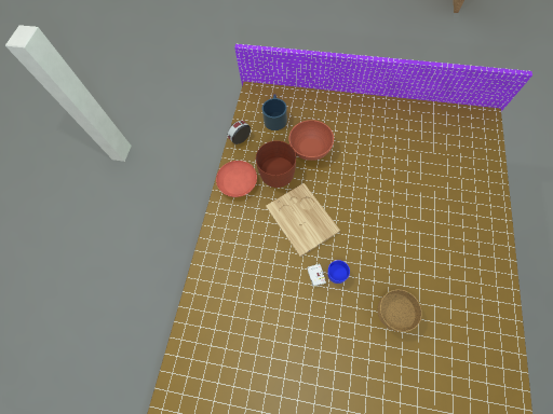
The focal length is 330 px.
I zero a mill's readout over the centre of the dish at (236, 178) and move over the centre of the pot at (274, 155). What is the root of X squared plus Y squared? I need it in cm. 14.3
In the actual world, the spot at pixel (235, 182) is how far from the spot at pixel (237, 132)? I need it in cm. 17.7
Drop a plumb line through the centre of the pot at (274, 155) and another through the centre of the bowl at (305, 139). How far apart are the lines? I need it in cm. 15.5
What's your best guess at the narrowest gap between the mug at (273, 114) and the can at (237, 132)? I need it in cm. 6.3
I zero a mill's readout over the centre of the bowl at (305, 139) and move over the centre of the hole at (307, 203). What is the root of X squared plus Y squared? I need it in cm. 22.5
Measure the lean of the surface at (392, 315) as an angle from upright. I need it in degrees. 90
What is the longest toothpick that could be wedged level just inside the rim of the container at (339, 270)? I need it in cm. 6.1
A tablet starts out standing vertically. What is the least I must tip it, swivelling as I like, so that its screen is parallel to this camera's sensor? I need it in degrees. 66
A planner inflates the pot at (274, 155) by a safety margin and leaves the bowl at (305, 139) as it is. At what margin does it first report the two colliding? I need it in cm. 1.2
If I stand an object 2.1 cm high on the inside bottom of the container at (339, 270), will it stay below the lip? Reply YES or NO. YES
